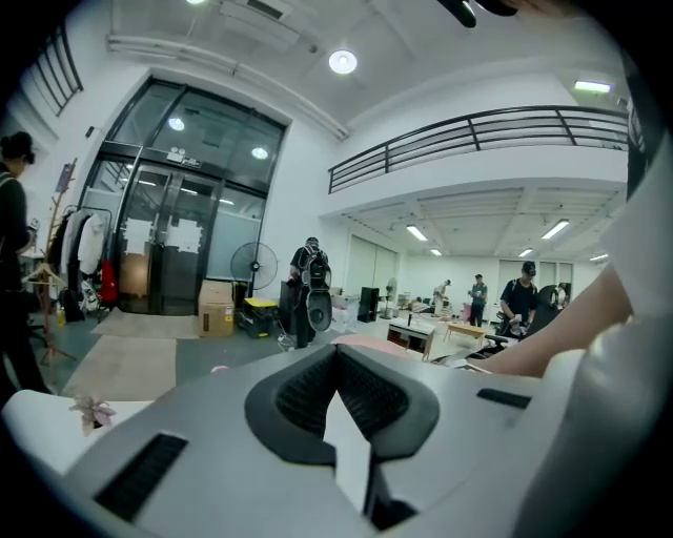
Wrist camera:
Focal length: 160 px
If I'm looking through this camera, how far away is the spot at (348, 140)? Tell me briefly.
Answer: I'd estimate 12.8 feet.
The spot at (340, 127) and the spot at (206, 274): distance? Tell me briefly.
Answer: Close to 16.4 feet.
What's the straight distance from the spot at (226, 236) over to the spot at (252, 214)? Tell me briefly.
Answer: Roughly 2.4 feet in a straight line.
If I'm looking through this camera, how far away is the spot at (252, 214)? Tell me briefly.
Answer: The depth is 10.4 feet.
